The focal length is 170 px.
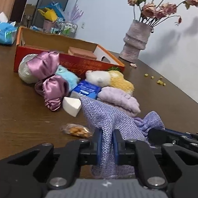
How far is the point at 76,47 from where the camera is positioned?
0.648 m

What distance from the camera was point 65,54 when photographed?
1.354 ft

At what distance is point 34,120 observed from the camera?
0.277 meters

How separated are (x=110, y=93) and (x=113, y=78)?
8.2 cm

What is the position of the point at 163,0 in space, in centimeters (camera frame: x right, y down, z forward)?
(44.2, -67.9, 95.0)

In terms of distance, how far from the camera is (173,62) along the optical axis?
36.11 inches

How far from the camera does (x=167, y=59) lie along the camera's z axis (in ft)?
3.128

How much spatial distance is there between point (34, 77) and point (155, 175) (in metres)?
0.335

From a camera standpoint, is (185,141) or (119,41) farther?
(119,41)

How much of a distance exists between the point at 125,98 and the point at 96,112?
0.829 feet

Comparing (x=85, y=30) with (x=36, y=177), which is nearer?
(x=36, y=177)

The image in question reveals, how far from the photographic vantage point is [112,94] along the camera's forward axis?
387 mm

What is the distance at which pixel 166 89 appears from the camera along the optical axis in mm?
740

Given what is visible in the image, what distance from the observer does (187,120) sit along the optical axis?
1.716ft

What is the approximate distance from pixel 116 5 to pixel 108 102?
142.0cm

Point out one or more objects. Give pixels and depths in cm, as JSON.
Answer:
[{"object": "white sponge wedge", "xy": [73, 105], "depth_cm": 32.4}]

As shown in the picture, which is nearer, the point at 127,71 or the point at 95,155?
the point at 95,155

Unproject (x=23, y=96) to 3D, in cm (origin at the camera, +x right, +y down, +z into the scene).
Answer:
(-15.6, -0.5, 32.0)
